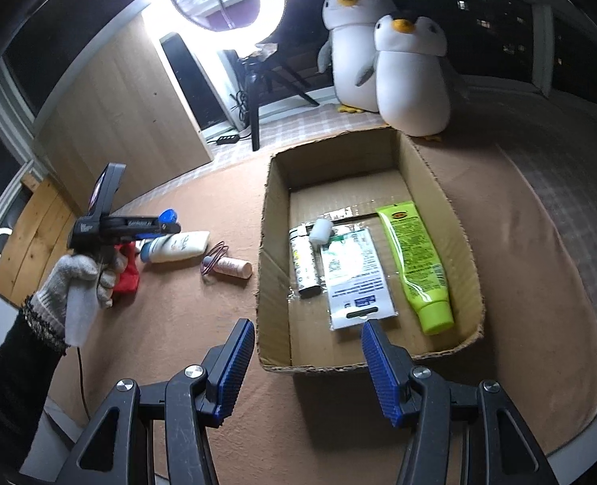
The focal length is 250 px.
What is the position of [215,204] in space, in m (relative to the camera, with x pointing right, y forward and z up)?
(-0.140, 0.398, 0.065)

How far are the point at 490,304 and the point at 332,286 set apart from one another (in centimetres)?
16.0

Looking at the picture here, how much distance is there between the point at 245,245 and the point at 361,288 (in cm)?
16.9

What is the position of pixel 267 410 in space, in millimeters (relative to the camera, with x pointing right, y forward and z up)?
(-31, 192, -157)

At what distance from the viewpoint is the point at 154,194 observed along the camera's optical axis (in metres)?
0.535

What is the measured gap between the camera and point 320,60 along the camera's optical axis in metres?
0.412

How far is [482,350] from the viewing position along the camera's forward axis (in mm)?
157

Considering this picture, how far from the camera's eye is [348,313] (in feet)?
0.671

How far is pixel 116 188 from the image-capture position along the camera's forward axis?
0.256m

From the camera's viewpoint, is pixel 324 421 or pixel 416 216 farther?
pixel 416 216

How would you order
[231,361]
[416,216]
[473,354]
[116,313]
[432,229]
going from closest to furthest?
[231,361] < [473,354] < [432,229] < [416,216] < [116,313]

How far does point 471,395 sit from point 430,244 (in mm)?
178

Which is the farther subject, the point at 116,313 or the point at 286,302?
the point at 116,313

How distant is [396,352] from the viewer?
0.279 ft

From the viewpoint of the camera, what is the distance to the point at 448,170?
282 millimetres

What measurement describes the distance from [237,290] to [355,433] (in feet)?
0.661

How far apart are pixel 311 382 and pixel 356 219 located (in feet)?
0.600

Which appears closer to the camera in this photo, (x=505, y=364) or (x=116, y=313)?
(x=505, y=364)

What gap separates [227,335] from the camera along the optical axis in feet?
0.826

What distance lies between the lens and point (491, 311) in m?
0.172

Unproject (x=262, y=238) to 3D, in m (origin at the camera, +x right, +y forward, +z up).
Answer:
(-0.033, 0.227, 0.003)

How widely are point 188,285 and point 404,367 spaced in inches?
12.12

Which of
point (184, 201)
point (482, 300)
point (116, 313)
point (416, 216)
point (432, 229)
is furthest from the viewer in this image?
point (184, 201)
